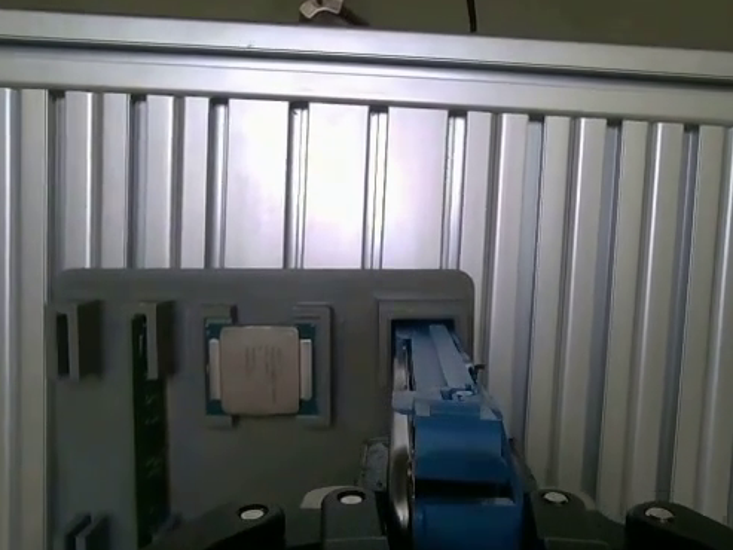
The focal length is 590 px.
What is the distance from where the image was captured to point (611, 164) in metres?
0.292

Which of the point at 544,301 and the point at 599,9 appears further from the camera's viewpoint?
the point at 599,9

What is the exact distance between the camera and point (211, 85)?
289 mm

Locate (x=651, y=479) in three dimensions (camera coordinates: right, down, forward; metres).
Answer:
(0.150, 0.107, 0.298)

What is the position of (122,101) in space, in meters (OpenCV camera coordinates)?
(-0.118, -0.084, 0.291)

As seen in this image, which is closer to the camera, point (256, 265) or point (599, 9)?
point (256, 265)

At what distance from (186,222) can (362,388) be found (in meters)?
0.119

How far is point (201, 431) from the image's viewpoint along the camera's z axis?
11.42 inches

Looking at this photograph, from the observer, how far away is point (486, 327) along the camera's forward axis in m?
0.295

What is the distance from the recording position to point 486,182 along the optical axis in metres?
0.292

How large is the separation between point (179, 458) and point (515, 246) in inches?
7.77

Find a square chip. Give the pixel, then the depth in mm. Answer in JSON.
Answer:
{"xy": [262, 367], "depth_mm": 275}

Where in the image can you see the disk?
[434,397]

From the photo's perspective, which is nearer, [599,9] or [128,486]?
[128,486]

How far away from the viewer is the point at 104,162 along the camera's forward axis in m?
0.294

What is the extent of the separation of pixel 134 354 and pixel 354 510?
18.5cm

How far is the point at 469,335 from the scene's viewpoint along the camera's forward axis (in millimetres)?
286

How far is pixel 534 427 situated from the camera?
0.298 m

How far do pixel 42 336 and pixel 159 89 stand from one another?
13.6 centimetres
